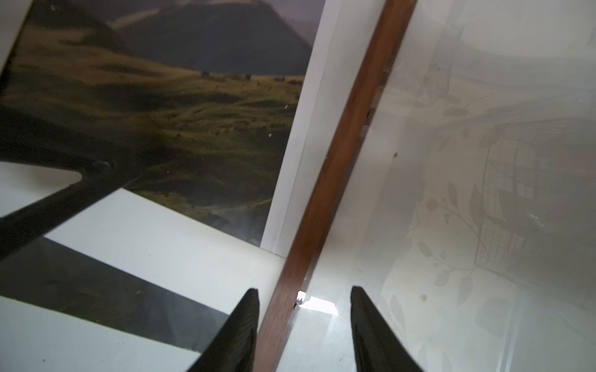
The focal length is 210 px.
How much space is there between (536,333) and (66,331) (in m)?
0.338

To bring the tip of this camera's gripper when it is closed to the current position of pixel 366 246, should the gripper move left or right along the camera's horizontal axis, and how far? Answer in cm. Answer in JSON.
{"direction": "right", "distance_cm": 4.5}

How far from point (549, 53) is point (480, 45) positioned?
51mm

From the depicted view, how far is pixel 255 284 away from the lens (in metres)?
0.149

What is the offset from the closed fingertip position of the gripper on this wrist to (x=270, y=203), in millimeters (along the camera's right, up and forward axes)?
(-24, 36, 56)

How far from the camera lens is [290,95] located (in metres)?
0.151

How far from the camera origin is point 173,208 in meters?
0.149

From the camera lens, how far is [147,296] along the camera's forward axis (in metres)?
0.149

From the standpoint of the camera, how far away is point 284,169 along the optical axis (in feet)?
0.494

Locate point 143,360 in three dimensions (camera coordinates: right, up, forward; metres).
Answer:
(-0.116, -0.121, 0.149)

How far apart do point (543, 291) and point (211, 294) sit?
0.785 ft

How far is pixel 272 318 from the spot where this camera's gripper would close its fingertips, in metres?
0.071

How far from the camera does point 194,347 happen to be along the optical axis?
0.488 ft

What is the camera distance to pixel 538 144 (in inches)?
5.97

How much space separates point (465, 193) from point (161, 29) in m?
0.247

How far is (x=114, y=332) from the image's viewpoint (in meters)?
0.149

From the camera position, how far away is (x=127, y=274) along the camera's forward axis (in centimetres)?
14.9

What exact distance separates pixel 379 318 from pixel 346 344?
0.319 feet

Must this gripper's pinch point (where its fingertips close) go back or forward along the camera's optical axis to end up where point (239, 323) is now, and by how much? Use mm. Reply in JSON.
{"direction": "back", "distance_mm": 23}

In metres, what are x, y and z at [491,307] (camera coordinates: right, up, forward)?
(0.134, -0.085, 0.150)

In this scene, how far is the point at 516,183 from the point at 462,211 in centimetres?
4.4

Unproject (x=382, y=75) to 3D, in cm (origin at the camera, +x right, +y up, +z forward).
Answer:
(5.6, 7.2, 15.2)
